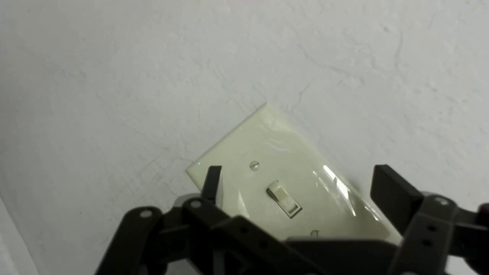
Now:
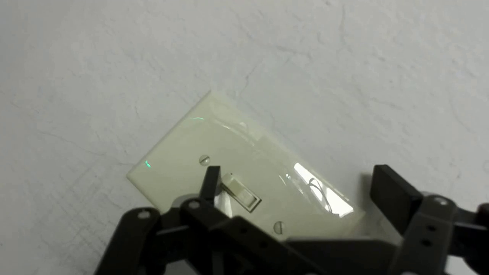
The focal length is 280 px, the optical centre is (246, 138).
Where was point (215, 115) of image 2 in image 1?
[267, 125]
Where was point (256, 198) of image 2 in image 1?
[297, 206]
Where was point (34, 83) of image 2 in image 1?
[115, 79]
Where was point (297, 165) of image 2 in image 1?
[336, 178]
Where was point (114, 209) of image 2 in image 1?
[172, 197]
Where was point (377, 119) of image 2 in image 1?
[421, 148]
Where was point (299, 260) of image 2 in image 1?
on the gripper
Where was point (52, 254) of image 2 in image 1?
hidden
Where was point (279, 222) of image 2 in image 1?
[316, 230]
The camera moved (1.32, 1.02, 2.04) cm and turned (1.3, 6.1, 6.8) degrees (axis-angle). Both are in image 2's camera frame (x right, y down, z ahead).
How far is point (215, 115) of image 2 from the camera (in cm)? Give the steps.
Match in image 1: (267, 125)
Lens distortion: small
With the camera's turn undone = (267, 125) rotated by (-1.3, -6.1, -6.8) degrees = (236, 131)
Shift in x = 236 - 215 = 21 px
Pixels from centre = 236 - 246 = -10 px
Depth = (focal length · move right - pixels from centre · move ahead) / shift = (280 · 1.32 - (-10) · 2.04) / 21 = (369.6 - (-20.4)) / 21 = 390 / 21 = 18.6 cm
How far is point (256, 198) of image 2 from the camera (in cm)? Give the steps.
Match in image 1: (297, 206)
Lens distortion: small
With the camera's turn undone = (297, 206) rotated by (-1.3, -6.1, -6.8) degrees = (275, 207)
Shift in x = 275 - 256 = 19 px
Pixels from centre = 275 - 246 = 29 px
Depth = (focal length · move right - pixels from centre · move ahead) / shift = (280 · 1.32 - 29 · 2.04) / 19 = (369.6 - 59.16) / 19 = 310.44 / 19 = 16.3 cm
